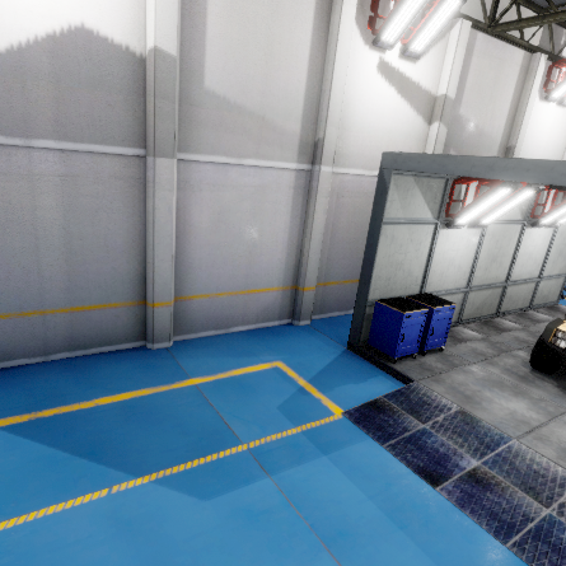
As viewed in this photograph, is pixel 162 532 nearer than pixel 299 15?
Yes

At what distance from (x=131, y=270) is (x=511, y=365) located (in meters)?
8.77

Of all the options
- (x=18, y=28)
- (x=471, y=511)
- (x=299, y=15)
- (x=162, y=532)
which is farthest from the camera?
(x=299, y=15)

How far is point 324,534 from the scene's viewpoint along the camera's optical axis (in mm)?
4804

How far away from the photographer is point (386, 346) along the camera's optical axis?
9.09 m

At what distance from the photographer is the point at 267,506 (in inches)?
200

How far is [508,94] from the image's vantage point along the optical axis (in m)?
13.5

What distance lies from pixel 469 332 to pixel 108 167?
986 cm

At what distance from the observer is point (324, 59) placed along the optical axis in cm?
935

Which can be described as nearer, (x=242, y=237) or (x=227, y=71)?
(x=227, y=71)

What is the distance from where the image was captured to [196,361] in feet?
27.7

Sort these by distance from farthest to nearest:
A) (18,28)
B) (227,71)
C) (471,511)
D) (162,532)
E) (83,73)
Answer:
(227,71)
(83,73)
(18,28)
(471,511)
(162,532)

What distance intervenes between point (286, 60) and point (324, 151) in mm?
2094

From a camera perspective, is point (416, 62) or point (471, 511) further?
point (416, 62)

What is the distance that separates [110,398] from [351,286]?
7.48m

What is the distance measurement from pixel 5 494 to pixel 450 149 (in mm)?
13334

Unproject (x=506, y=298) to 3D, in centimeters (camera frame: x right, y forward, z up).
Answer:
(695, 1315, -51)

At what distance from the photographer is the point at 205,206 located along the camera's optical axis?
873 cm

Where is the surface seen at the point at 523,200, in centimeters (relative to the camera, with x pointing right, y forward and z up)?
(566, 1009, 193)

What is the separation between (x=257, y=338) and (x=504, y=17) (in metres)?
11.5

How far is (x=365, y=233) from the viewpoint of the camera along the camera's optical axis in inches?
462

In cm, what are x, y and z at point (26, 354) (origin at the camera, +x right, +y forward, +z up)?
(-495, 749, -138)

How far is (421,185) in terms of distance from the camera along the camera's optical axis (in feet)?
30.4
